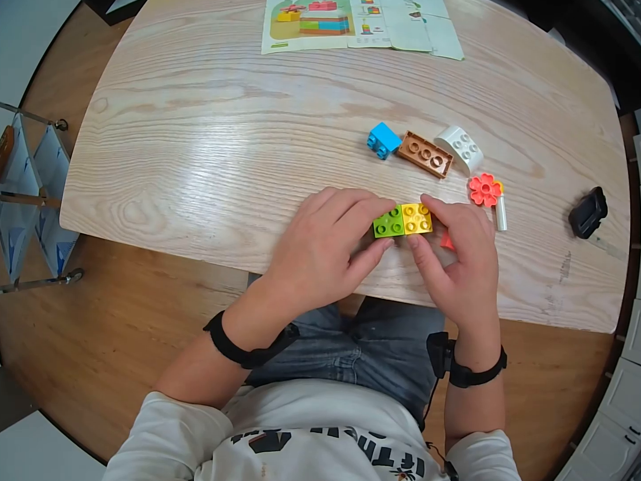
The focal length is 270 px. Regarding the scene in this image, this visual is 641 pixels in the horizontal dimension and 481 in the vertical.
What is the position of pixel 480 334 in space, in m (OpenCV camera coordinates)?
(0.171, 0.096, 0.243)

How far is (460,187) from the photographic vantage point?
299mm

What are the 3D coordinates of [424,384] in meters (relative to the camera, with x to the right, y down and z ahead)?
(0.187, 0.252, 0.412)

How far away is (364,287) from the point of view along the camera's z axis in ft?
0.986

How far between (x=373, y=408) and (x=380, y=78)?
16.92 inches

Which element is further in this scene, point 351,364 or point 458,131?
point 351,364

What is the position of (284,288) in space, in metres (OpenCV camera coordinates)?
(-0.034, 0.045, 0.251)

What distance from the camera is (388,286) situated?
0.299 metres

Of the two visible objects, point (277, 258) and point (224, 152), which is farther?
point (224, 152)

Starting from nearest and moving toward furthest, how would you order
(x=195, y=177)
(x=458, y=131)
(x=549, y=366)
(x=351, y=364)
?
(x=458, y=131) < (x=195, y=177) < (x=351, y=364) < (x=549, y=366)

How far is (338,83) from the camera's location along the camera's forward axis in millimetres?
305

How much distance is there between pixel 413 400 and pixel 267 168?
436 mm

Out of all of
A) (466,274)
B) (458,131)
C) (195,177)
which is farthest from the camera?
(195,177)

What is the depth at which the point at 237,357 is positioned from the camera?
26.5 centimetres

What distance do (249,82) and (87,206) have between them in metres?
0.316

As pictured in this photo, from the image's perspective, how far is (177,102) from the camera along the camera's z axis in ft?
1.032

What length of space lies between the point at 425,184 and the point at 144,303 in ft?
4.200

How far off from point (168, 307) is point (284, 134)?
1096 millimetres

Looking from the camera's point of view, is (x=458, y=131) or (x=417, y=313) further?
(x=417, y=313)

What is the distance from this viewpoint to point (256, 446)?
0.675 feet

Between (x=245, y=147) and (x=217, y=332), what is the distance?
21.6 cm

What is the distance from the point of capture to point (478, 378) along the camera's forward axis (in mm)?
262

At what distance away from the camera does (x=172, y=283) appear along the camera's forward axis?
3.482ft
